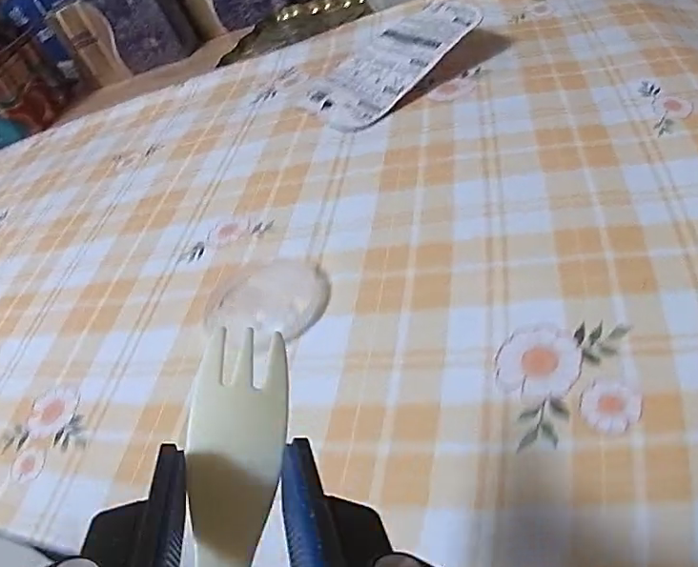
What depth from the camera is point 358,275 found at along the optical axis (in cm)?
31.9

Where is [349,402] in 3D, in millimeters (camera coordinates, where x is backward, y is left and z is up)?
(-259, -1, -53)

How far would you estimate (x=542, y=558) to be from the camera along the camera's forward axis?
18.4cm

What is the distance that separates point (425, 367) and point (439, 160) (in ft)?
0.542

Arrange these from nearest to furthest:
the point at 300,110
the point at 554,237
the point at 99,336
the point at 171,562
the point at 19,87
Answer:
the point at 171,562
the point at 554,237
the point at 99,336
the point at 300,110
the point at 19,87

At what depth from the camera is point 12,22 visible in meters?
0.940

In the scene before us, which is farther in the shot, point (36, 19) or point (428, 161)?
point (36, 19)

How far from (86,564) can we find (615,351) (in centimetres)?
22.6

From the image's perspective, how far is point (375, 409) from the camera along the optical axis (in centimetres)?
25.3

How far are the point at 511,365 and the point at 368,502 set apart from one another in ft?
0.279

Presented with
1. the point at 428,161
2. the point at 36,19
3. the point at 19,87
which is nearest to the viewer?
the point at 428,161

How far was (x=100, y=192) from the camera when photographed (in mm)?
511

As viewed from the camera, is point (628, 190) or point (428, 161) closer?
point (628, 190)

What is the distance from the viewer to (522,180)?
1.104 feet

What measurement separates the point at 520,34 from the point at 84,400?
463mm

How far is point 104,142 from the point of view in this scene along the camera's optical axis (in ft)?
1.983

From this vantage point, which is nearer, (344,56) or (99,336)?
(99,336)

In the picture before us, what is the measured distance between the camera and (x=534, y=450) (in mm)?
216

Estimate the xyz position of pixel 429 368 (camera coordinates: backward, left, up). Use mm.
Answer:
(-261, -37, -37)

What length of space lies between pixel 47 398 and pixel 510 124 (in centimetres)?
35.2

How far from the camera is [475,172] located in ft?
1.166

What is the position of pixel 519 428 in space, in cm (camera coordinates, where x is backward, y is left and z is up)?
(-22.6, -7.0, -5.7)

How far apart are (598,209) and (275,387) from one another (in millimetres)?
236
